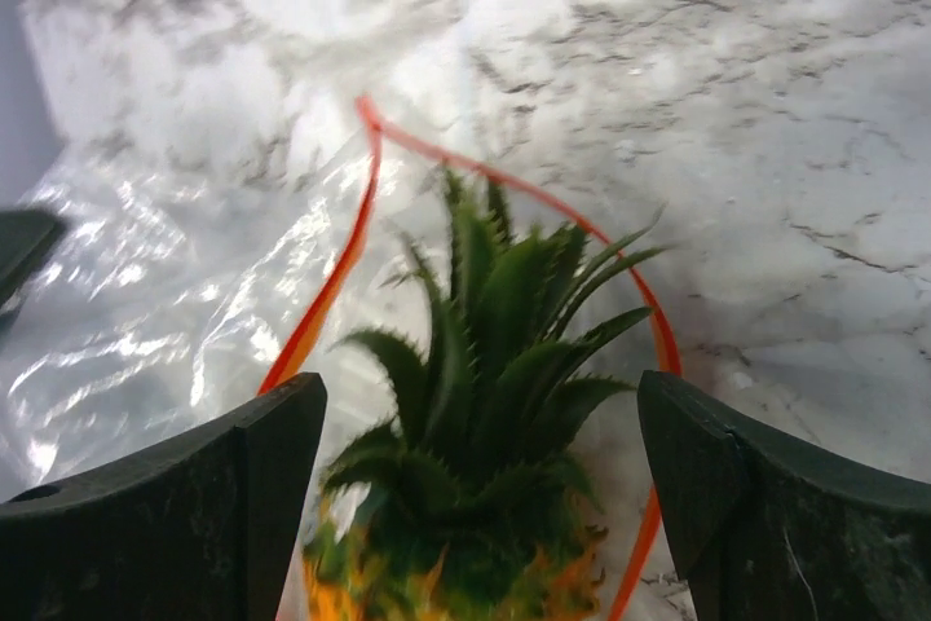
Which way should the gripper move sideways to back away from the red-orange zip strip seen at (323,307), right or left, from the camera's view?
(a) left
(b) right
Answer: b
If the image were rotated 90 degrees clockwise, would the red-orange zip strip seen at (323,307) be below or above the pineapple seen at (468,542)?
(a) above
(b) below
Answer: a
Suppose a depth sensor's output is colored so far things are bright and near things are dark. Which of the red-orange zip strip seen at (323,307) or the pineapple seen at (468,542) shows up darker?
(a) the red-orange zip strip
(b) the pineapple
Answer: b
